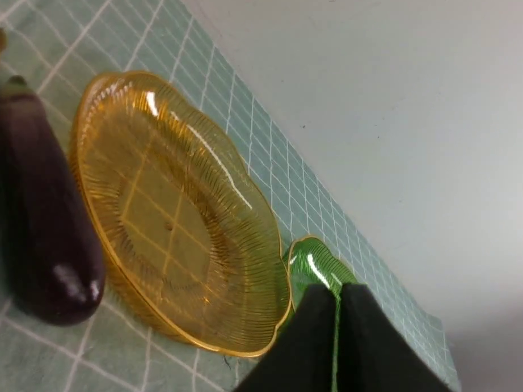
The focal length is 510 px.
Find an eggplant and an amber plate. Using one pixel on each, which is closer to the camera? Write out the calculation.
Eggplant: pixel (40, 210), depth ≈ 26.4 cm
Amber plate: pixel (179, 210), depth ≈ 44.9 cm
Depths: 26.4 < 44.9
Closer: eggplant
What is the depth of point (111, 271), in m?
0.30
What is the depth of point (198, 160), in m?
0.49
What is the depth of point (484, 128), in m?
0.84
